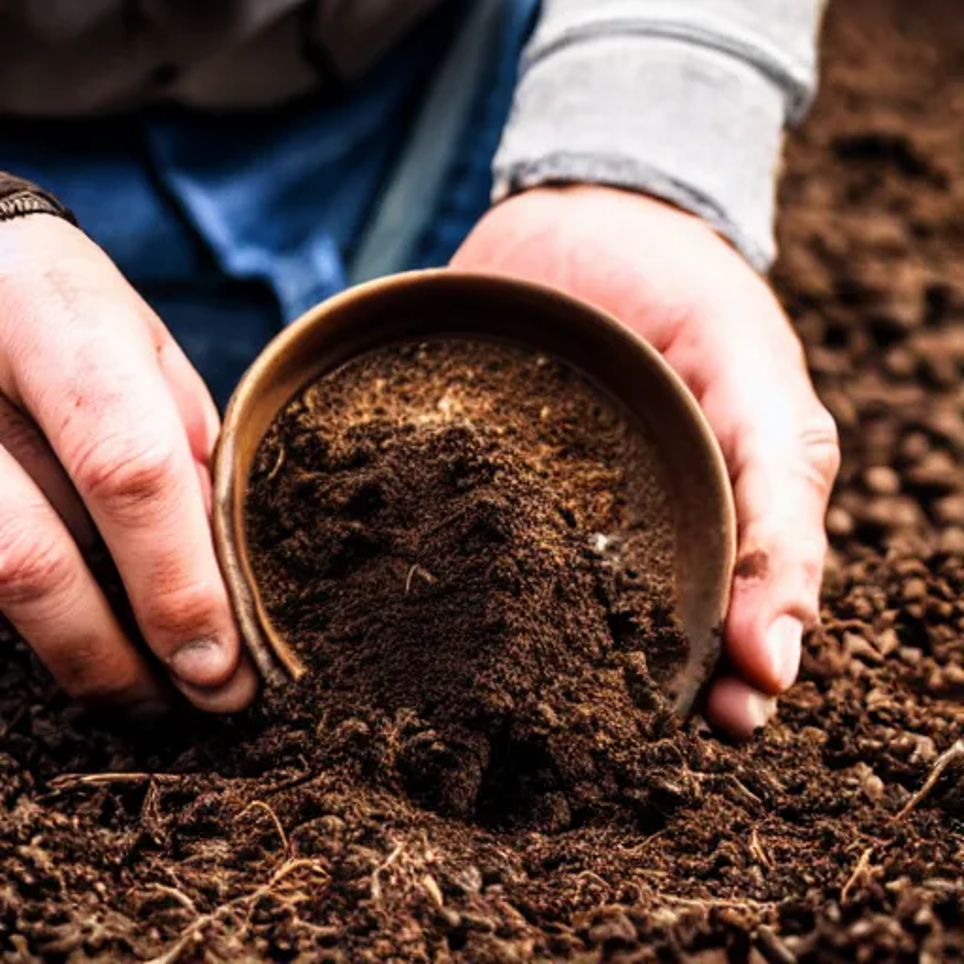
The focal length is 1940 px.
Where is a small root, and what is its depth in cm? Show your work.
Position in the image: (108, 780)
Edges: (51, 782), (179, 776)
Apparent size = sqrt((179 - 51)**2 + (782 - 776)**2) = 128 px
Real size ~ 3.4 cm
Depth = focal length * real size / apparent size = 1940 * 3.4 / 128 = 51.5 cm
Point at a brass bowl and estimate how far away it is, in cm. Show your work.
Position in the image: (518, 326)
Edges: (240, 386), (725, 473)
Apparent size = sqrt((725 - 240)**2 + (473 - 386)**2) = 493 px
Real size ~ 13.8 cm
Depth = focal length * real size / apparent size = 1940 * 13.8 / 493 = 54.3 cm
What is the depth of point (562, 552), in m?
0.53
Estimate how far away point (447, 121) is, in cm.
76.7
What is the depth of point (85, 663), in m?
0.54
